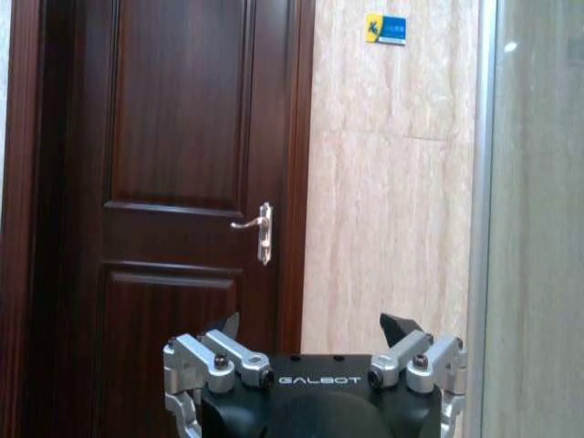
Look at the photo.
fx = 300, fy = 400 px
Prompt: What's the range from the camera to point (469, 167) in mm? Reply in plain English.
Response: Seen from the camera, point (469, 167) lies at a depth of 862 millimeters.

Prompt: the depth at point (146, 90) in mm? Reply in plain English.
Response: Point (146, 90) has a depth from the camera of 931 millimeters.

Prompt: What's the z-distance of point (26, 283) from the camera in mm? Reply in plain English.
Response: The range from the camera to point (26, 283) is 806 millimeters.

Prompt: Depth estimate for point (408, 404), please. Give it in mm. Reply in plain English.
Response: Point (408, 404) lies at roughly 125 millimeters from the camera.

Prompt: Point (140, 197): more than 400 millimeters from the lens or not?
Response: Yes.

